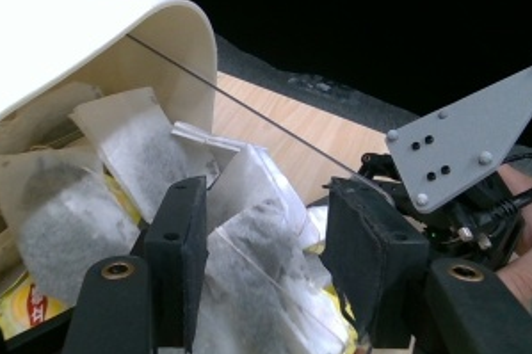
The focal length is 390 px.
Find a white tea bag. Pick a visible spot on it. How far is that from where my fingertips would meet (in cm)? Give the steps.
Where the fingertips would meet: at (269, 216), depth ≈ 11.4 cm
White tea bag: at (72, 228), depth ≈ 12.8 cm
Forward = object depth - fingertip depth = 12.8 - 11.4 = 1.4 cm
Right of the fingertips ≈ -6.4 cm
Down from the fingertips ≈ 0.5 cm
Distance = √(forward² + right² + down²) = √(1.4² + (-6.4)² + 0.5²) = 6.6 cm
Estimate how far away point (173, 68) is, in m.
0.16
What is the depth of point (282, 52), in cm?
112.8
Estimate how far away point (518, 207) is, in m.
0.19
